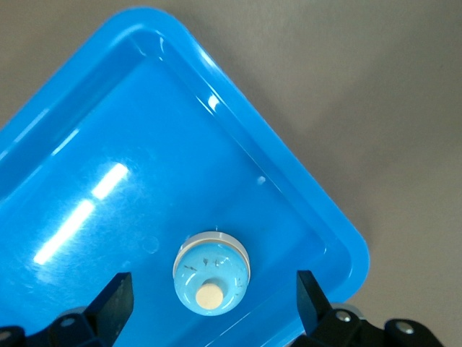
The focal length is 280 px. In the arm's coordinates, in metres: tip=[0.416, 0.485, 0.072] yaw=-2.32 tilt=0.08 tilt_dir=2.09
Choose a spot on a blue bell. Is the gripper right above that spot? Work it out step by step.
Blue bell: pixel (211, 272)
Going straight down, the gripper lands at: (220, 228)
Error right in the image ≈ -0.006 m
Error up in the image ≈ -0.021 m
Image right, in the arm's axes = (cos(yaw), sin(yaw)) = (cos(-2.32), sin(-2.32)) = (-0.681, -0.732)
Image up, in the arm's axes = (-sin(yaw), cos(yaw)) = (0.732, -0.681)
Move = error right × image right + error up × image up = -0.006 × (-0.681, -0.732) + (-0.021) × (0.732, -0.681) = (-0.011, 0.019) m
Target = tip + move = (0.416, 0.485) + (-0.011, 0.019) = (0.405, 0.504) m
Length of the move = √((-0.011)² + 0.019²) = 0.022 m
Lined up (within 0.02 m)? 0.022 ≥ 0.02, so no
